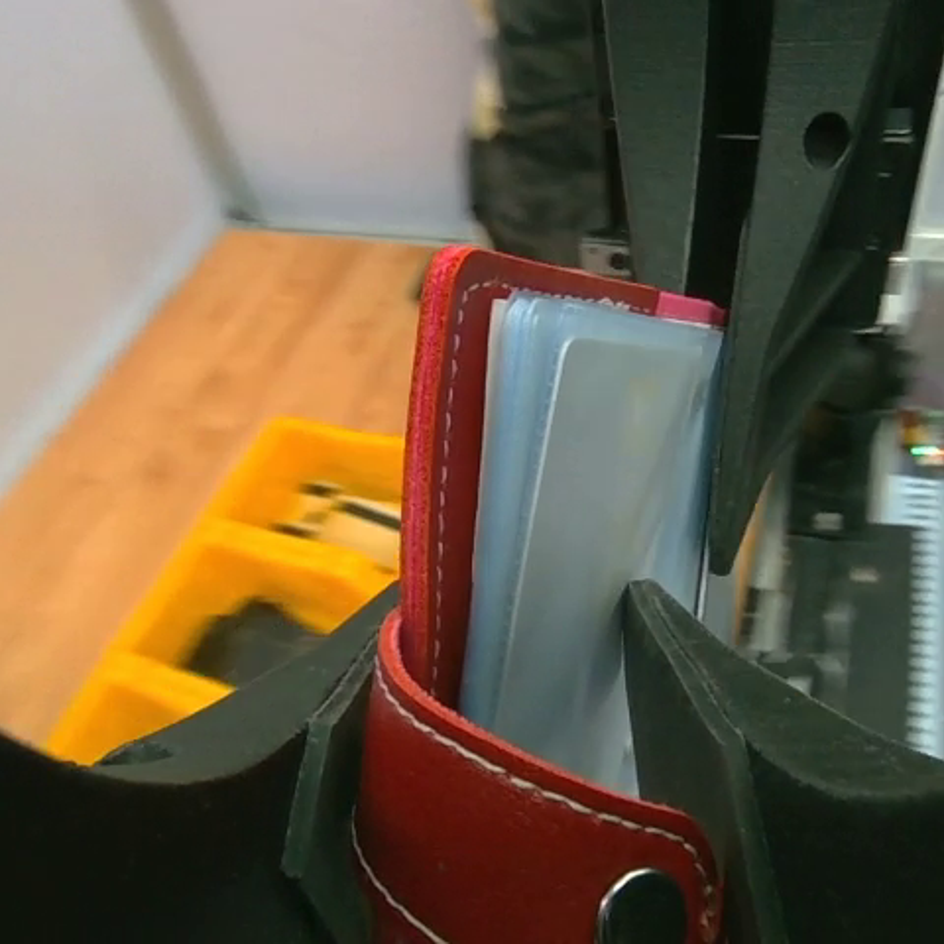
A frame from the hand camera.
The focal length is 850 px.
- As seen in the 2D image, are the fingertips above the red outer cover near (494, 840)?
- Yes
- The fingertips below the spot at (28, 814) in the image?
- No
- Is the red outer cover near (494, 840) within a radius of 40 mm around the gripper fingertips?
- No
